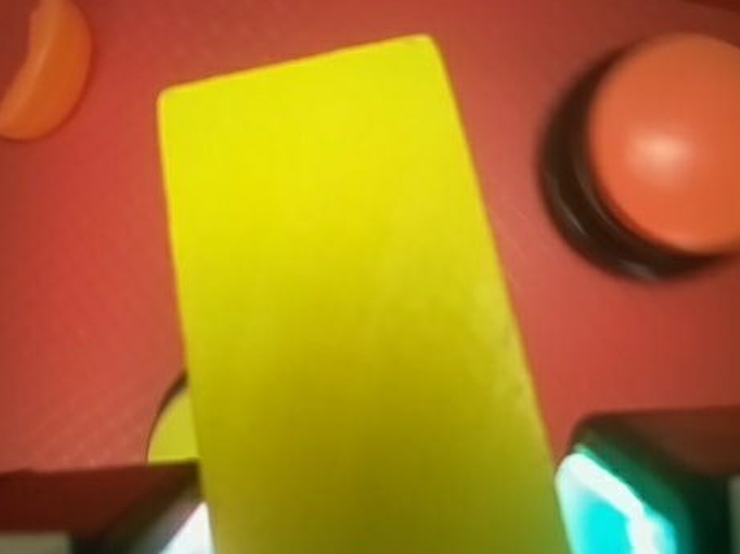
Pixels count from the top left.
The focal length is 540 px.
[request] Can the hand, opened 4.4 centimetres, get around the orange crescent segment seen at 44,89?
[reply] yes
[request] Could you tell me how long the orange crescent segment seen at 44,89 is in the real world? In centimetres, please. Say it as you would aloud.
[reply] five centimetres
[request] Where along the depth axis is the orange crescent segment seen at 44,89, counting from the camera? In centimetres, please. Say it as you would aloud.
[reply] nineteen centimetres
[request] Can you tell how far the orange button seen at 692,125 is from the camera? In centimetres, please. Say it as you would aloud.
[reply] sixteen centimetres
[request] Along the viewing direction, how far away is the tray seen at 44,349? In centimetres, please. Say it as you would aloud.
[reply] twenty centimetres
